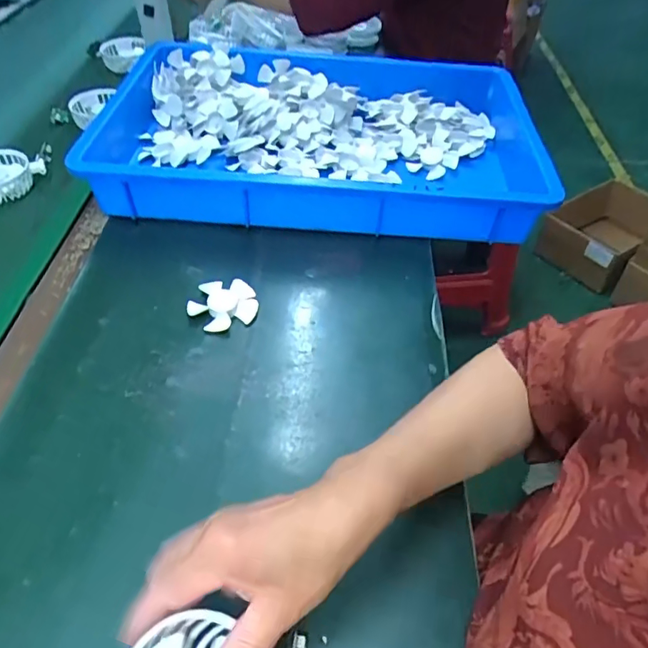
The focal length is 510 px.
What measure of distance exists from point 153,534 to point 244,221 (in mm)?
371

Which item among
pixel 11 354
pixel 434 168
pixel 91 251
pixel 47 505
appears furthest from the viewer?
pixel 434 168

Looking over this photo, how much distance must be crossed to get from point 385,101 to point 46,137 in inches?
20.31

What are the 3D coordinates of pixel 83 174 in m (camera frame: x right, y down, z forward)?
(-0.269, -0.168, 0.576)

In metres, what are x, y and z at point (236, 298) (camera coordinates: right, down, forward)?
(-0.092, -0.027, 0.543)

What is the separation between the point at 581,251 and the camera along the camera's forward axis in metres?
1.512

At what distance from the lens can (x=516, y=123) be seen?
30.36 inches

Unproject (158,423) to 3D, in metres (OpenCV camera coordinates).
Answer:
(-0.145, 0.087, 0.447)

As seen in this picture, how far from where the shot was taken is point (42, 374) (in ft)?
1.572

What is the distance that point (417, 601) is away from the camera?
35.9cm

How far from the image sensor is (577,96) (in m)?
2.416

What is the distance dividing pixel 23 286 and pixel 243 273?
239 millimetres

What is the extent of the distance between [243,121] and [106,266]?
32.0 cm

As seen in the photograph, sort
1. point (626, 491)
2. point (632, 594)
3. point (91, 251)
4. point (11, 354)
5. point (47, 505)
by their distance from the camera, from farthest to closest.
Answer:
point (91, 251) → point (11, 354) → point (47, 505) → point (626, 491) → point (632, 594)

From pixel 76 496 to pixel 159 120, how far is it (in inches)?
21.58

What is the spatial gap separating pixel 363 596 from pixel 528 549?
13.1cm

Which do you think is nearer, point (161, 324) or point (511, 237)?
point (161, 324)

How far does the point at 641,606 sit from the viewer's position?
0.218 metres

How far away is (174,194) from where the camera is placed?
596mm

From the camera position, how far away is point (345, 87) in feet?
2.576

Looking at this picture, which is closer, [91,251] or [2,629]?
[2,629]

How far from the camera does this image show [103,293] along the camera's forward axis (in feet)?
1.797

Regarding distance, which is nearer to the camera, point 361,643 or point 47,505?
point 361,643
